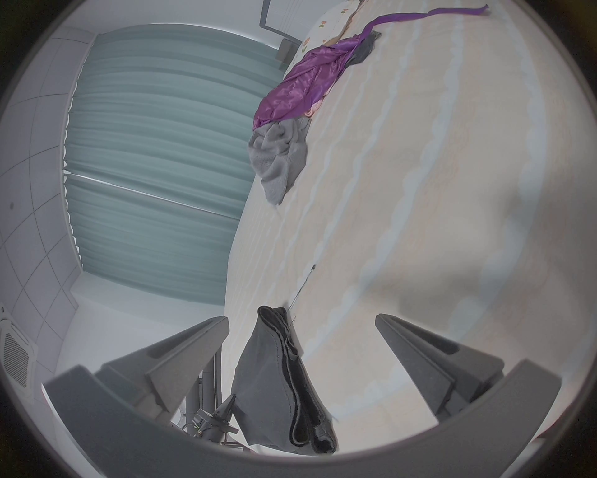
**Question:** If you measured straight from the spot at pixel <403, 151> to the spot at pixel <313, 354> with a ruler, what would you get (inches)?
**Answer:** Best guess: 8.8 inches.

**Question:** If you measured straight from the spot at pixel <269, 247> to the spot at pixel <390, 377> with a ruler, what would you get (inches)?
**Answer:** Best guess: 13.2 inches.

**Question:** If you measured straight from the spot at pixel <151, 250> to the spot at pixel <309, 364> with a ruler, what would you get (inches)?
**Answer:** Best guess: 89.4 inches.

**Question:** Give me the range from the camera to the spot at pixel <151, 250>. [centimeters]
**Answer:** I'd estimate 154.0 centimeters.

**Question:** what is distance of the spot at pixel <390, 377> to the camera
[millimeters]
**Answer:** Approximately 82 millimeters.

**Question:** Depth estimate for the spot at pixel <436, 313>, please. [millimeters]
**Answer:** The depth is 73 millimeters.

